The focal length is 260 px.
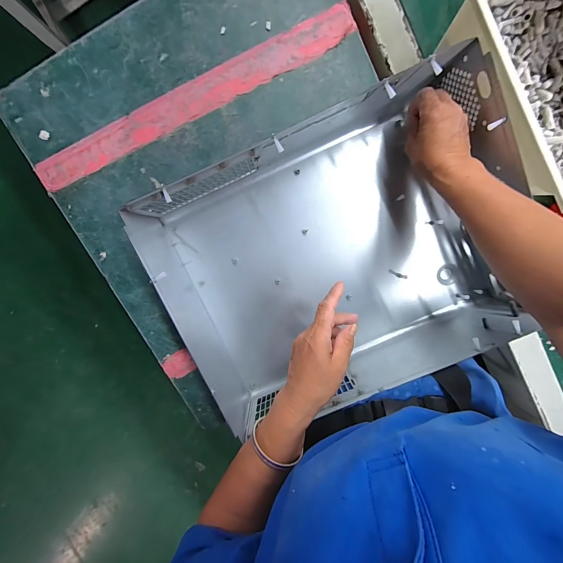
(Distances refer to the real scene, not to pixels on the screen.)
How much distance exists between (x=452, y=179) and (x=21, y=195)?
1477 mm

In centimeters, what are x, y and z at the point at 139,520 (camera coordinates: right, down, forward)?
(-77.1, 129.1, 139.5)

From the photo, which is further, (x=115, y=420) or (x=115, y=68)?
(x=115, y=420)

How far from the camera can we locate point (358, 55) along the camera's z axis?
35.3cm

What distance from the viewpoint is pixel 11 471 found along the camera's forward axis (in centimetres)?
134.2

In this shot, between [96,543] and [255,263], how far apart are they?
197.8 centimetres

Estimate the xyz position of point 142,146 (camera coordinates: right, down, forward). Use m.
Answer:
(-0.200, -0.194, 0.365)

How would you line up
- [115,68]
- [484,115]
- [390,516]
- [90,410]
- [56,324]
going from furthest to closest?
[90,410], [56,324], [115,68], [484,115], [390,516]

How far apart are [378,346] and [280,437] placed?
0.221 m

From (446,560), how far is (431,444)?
0.197 ft

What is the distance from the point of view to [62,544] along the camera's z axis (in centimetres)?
135.2

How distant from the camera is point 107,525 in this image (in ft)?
4.544

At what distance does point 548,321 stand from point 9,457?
2.132 meters

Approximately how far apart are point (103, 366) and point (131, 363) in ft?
0.386

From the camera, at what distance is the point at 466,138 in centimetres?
29.9

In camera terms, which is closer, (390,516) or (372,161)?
(390,516)

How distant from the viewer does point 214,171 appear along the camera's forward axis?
11.22 inches

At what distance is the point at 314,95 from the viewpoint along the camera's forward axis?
0.364 meters

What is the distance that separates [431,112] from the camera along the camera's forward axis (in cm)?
28.7

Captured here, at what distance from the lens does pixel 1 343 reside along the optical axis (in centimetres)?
124.1

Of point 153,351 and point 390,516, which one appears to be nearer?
point 390,516

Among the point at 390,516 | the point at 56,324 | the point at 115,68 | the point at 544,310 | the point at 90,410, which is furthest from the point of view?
the point at 90,410

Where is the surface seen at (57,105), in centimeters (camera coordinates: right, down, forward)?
(-31.1, -24.6, 35.2)
